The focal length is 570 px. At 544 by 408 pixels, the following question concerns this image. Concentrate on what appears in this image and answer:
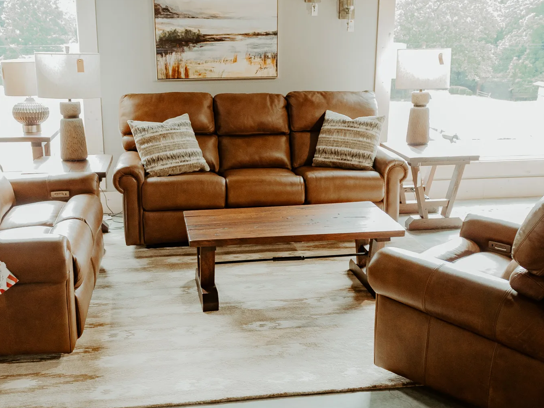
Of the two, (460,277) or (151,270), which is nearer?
(460,277)

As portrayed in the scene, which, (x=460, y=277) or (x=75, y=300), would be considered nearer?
(x=460, y=277)

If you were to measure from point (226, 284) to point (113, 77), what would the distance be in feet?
7.10

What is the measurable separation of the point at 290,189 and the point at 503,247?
5.30 feet

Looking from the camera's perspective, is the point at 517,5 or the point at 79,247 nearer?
the point at 79,247

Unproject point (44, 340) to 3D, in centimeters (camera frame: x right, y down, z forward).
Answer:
(-99, 59, 247)

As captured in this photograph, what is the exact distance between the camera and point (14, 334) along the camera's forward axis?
2435mm

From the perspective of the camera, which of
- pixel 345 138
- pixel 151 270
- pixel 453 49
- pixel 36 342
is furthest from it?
pixel 453 49

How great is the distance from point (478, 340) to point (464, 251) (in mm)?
711

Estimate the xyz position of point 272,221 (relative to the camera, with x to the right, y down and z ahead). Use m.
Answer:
(0.00, 0.10, 3.13)

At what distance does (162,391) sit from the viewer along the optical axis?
2.34 meters

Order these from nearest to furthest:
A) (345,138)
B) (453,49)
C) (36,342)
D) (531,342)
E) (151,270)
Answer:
1. (531,342)
2. (36,342)
3. (151,270)
4. (345,138)
5. (453,49)

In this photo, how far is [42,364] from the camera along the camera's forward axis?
251 cm

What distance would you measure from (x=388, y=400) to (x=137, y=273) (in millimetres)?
1807

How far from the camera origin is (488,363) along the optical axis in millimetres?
2046

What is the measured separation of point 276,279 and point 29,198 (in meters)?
1.58

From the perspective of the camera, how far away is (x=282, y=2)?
4655mm

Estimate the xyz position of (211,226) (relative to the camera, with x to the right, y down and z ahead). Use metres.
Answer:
(-0.32, 0.12, 3.07)

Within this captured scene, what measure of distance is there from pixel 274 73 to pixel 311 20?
20.9 inches

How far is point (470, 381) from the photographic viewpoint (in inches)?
83.4

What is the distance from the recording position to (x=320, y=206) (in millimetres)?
3451

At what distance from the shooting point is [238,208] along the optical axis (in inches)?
146

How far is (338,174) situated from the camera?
4073mm
